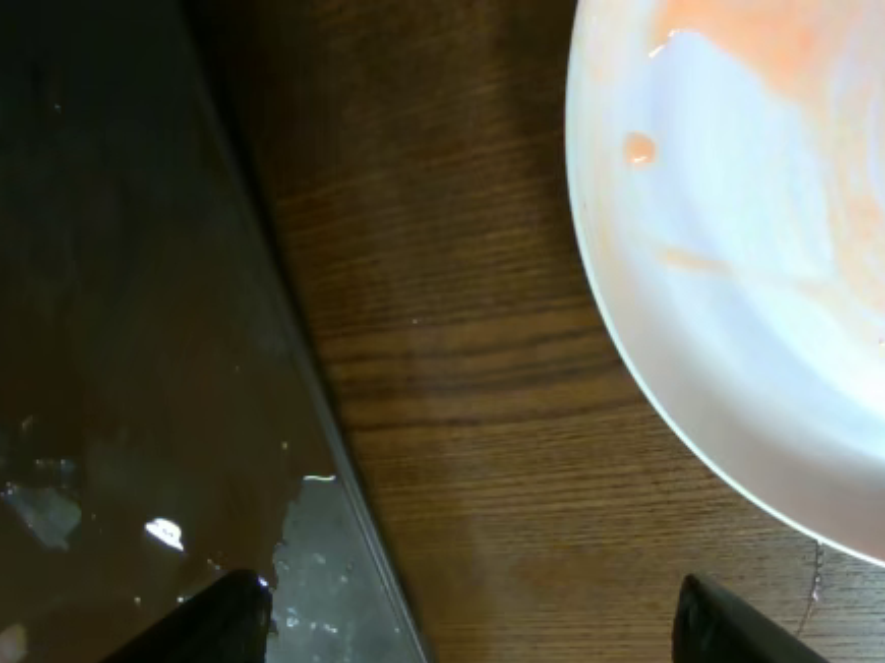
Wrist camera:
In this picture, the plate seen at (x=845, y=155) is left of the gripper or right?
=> right
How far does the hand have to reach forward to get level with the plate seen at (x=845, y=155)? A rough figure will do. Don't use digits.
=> six centimetres
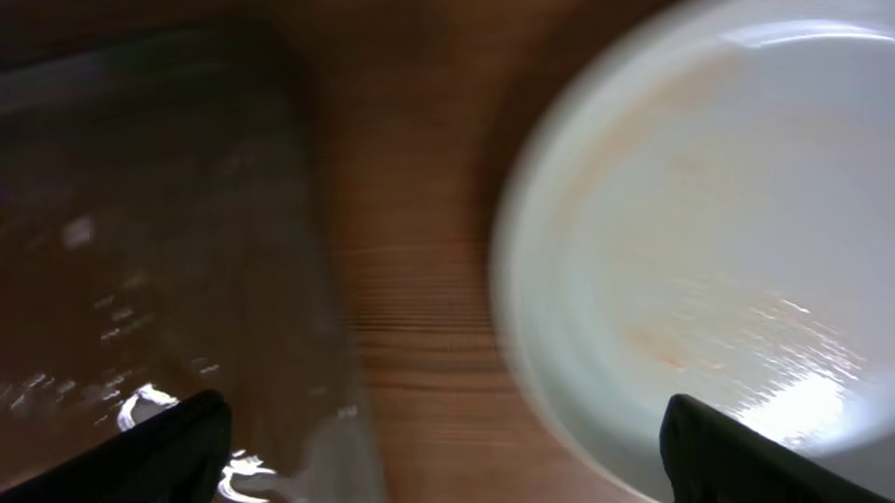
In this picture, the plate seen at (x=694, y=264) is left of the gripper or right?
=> right
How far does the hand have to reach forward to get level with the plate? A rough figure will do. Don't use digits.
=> eight centimetres
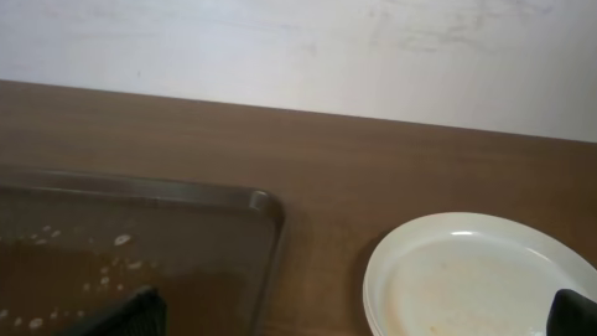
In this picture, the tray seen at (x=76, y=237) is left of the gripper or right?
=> left
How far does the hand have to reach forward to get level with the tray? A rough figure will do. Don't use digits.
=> twenty-one centimetres
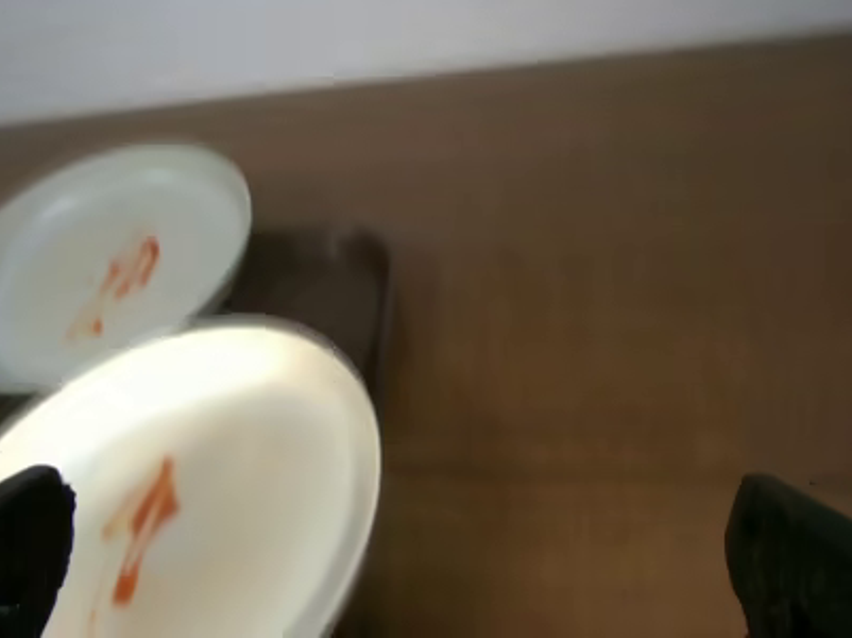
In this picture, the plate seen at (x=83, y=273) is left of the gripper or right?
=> left
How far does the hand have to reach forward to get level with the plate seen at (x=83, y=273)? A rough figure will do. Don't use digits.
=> twenty-nine centimetres
